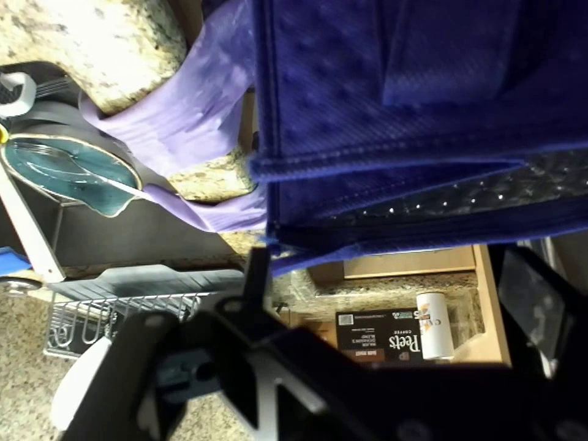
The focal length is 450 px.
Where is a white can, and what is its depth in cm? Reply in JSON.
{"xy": [433, 324], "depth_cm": 105.0}
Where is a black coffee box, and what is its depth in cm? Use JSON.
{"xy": [380, 337], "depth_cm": 118.2}
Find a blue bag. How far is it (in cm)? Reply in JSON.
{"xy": [327, 97], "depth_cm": 15.4}
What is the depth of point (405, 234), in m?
0.222
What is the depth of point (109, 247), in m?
0.808
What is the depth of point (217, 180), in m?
0.502
